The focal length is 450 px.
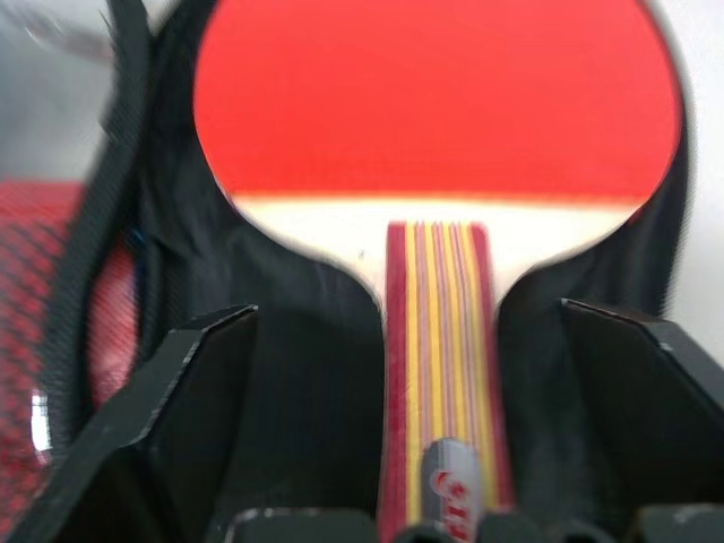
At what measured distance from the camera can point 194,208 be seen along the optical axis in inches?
5.02

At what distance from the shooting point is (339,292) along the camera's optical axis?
119mm

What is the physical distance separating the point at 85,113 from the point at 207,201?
0.066 meters

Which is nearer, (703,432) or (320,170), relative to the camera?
(703,432)

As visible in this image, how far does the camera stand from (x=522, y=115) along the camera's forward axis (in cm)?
12.1

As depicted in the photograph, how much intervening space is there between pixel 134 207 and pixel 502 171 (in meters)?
0.108

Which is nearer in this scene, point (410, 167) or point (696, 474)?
point (696, 474)

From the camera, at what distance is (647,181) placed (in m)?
0.128

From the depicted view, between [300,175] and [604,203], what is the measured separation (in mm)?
82

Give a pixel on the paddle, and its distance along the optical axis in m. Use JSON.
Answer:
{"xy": [436, 102], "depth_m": 0.132}

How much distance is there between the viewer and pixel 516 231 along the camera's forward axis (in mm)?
109

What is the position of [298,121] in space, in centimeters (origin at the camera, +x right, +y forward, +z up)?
(-1.7, 13.0, 4.4)

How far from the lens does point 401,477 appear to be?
81 millimetres

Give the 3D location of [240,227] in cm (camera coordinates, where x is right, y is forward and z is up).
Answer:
(-3.1, 12.0, 1.2)

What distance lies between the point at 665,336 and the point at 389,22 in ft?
0.357

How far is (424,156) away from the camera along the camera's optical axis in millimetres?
123

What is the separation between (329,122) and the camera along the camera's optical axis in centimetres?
13.1

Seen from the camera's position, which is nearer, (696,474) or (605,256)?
(696,474)
